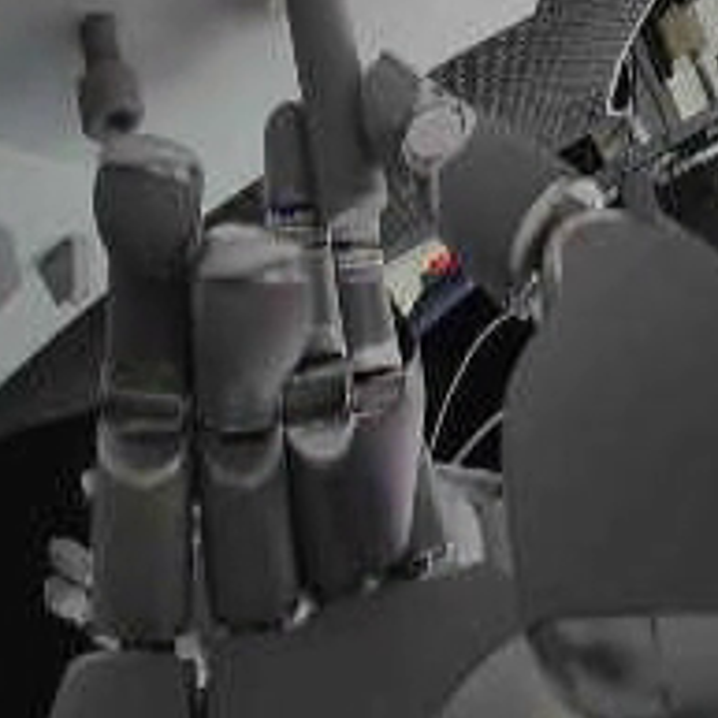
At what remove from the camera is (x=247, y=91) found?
0.154 meters

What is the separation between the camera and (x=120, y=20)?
9.6cm

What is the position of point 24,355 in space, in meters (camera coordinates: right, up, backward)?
(-0.201, -0.004, -0.269)

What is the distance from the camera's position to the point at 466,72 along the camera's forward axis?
22.9cm

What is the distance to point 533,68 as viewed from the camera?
26.5cm

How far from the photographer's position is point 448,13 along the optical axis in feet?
0.546

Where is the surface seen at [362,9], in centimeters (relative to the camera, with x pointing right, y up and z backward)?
(-0.1, 8.7, -14.1)

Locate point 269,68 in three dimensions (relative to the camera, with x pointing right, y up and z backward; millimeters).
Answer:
(-30, 72, -148)

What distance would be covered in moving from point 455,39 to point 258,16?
101 millimetres

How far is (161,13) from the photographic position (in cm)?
10.2

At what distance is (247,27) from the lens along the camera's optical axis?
0.123 meters

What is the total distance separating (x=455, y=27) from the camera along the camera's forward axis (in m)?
0.179

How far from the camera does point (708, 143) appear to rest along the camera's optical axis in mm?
972

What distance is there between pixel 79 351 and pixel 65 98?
0.267 meters

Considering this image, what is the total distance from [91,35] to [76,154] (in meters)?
0.055
